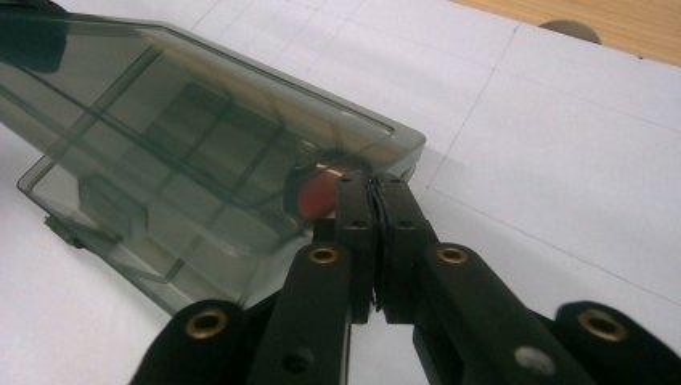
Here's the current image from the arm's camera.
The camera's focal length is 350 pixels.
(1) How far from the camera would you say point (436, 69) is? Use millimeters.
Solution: 247 millimeters
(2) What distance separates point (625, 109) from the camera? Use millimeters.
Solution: 216 millimeters
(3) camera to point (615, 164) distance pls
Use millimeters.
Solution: 204 millimeters
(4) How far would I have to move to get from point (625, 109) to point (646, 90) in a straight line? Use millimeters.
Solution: 20 millimeters
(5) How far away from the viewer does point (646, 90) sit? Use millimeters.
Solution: 219 millimeters
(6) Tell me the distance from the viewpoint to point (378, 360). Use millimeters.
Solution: 181 millimeters
